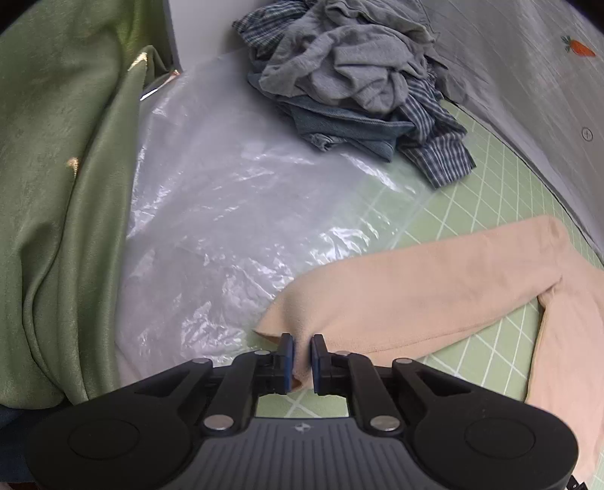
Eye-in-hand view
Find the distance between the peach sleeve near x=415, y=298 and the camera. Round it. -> 22cm
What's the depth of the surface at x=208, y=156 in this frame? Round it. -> 25cm
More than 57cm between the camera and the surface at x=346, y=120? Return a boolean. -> false
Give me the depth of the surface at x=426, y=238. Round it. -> 27cm
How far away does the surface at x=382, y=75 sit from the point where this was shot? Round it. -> 23cm
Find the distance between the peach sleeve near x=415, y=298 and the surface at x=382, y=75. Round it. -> 23cm
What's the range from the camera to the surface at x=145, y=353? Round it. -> 18cm
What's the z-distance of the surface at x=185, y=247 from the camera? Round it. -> 21cm
